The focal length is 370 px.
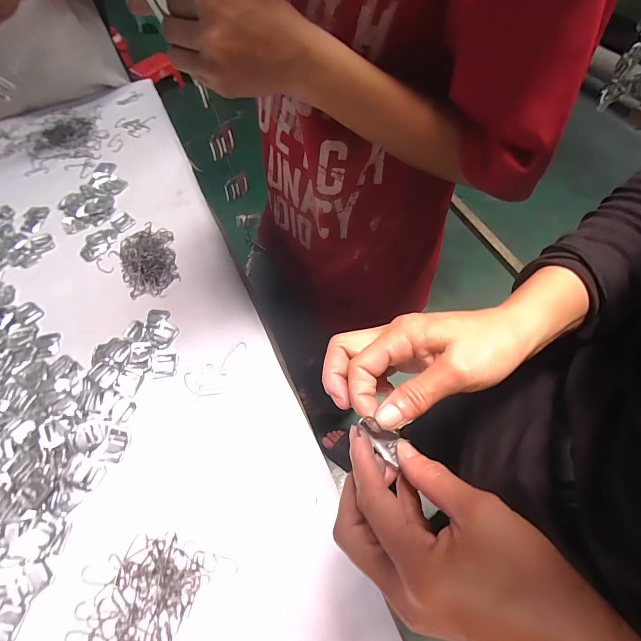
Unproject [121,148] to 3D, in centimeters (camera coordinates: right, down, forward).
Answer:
(-37.4, -32.4, 68.7)

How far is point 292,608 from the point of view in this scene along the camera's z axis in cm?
33.3

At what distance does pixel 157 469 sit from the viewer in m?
0.41

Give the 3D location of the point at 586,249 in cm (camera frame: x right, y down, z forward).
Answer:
(18.2, -4.9, 25.0)

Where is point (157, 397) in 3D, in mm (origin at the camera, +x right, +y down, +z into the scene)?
(-197, 93, 443)

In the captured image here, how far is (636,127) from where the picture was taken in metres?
1.83

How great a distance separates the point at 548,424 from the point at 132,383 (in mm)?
441

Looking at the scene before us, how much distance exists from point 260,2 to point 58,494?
1.598 ft

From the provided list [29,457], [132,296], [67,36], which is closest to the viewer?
[29,457]

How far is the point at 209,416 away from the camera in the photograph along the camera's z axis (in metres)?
0.43

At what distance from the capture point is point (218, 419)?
16.91 inches

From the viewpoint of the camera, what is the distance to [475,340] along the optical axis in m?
0.21

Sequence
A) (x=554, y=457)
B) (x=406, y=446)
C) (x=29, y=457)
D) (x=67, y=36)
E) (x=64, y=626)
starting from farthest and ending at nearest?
(x=67, y=36) → (x=29, y=457) → (x=64, y=626) → (x=554, y=457) → (x=406, y=446)

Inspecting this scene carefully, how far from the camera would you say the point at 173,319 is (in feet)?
1.64

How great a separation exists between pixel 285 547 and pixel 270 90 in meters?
0.41

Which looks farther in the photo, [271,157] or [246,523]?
[271,157]

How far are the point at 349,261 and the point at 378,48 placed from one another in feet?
0.73

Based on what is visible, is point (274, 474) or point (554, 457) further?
point (274, 474)

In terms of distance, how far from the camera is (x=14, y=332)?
1.609 feet

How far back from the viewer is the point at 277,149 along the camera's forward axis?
0.44 meters

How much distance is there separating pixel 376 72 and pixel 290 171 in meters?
0.17

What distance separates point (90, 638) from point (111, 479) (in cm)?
13.5

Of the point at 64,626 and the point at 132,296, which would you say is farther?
the point at 132,296
